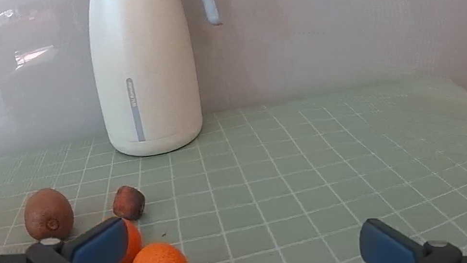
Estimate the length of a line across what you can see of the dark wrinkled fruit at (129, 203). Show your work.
Actual size: about 2.8 cm
Edges: (114, 198), (144, 208)
Apparent size = sqrt((144 - 114)^2 + (208 - 198)^2) = 32 px
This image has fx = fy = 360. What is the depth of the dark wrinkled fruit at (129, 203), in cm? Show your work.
Distance from the camera = focal length * actual size / apparent size = 360 * 2.8 / 32 = 31.5 cm
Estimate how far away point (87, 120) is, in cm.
50.8
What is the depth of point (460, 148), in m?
0.364
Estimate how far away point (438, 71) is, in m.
0.616
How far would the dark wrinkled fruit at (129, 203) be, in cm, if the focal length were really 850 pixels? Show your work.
Distance from the camera = focal length * actual size / apparent size = 850 * 2.8 / 32 = 74.4 cm
